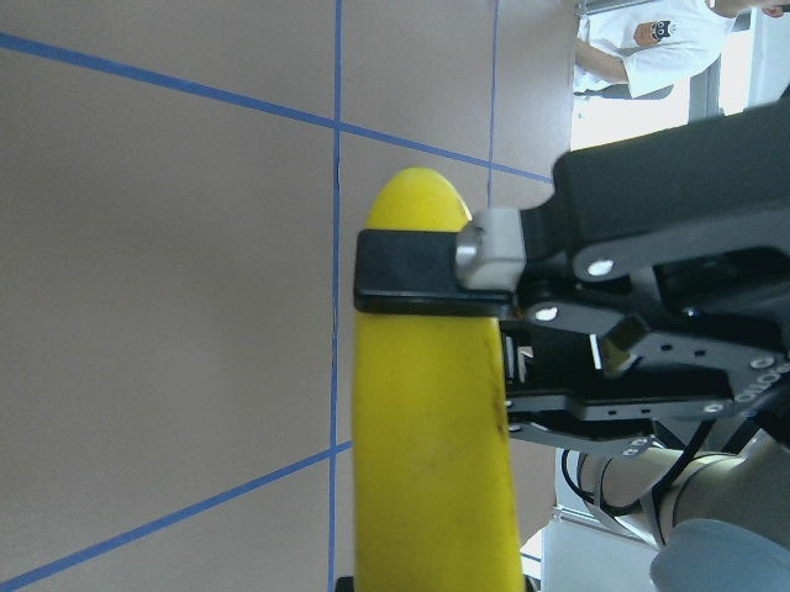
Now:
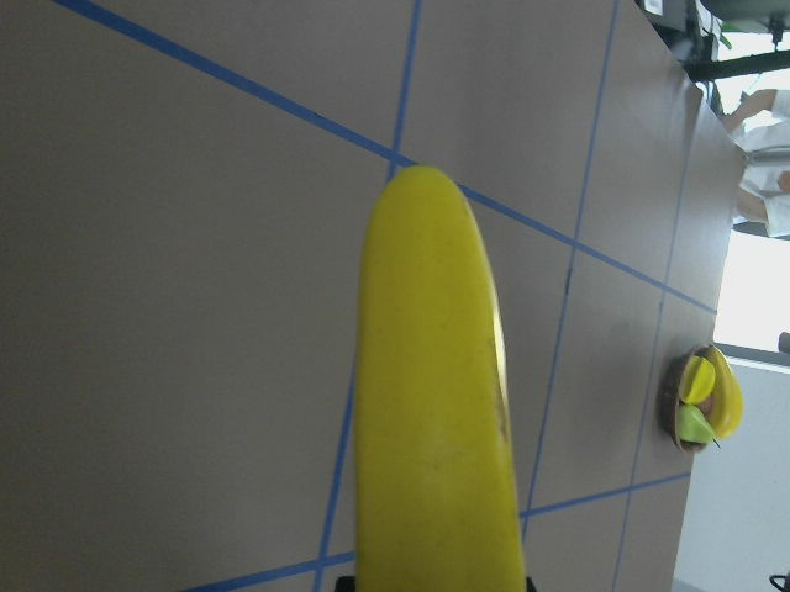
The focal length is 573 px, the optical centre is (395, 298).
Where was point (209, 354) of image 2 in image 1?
out of view
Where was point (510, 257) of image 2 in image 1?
[222, 151]
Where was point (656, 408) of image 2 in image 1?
hidden
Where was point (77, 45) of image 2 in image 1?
out of view
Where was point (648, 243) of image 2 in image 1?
[456, 115]
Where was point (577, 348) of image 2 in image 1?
hidden
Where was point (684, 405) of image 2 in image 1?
hidden
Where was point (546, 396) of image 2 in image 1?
[333, 317]
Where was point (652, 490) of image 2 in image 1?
hidden
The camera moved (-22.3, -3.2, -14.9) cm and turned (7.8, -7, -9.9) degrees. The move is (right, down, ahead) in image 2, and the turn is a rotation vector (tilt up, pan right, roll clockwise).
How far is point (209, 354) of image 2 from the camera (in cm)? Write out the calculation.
In image 1: out of view, so can't triangulate
Depth ≈ 44.3 cm
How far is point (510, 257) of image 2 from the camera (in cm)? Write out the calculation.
In image 1: (222, 151)
Lens distortion: small
Without the rotation = (222, 151) rotated by (-7.8, 7, 9.9) degrees = (319, 214)
Disparity in x = 319 − 510 = -191 px
Pixels from centre = 319 − 395 = -76 px
Depth = (focal length × move right − pixels from centre × move ahead) / disparity = (573 × (-22.3) − (-76) × (-14.9)) / (-191) = (-12777.9 − 1132.4) / (-191) = -13910.3 / (-191) = 72.8 cm
